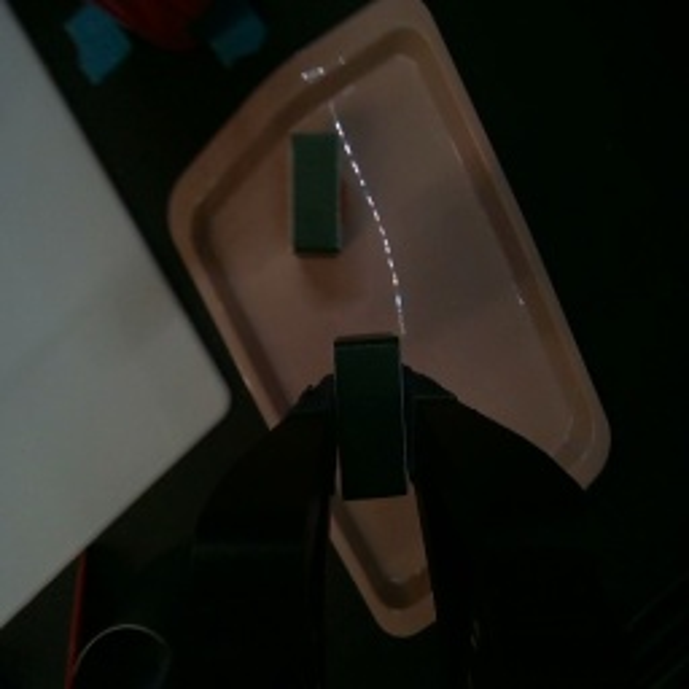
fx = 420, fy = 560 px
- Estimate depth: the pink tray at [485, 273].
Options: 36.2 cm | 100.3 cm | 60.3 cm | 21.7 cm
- 21.7 cm
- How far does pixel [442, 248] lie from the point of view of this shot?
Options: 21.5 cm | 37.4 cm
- 21.5 cm
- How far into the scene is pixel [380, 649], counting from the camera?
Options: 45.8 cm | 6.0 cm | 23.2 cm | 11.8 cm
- 23.2 cm
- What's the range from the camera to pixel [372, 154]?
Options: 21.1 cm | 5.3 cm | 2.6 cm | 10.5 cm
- 21.1 cm
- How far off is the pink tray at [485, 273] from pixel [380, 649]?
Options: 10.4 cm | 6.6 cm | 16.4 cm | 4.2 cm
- 16.4 cm
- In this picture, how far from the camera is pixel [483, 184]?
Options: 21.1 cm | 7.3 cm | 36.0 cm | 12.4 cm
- 21.1 cm
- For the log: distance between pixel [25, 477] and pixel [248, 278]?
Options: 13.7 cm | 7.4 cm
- 13.7 cm
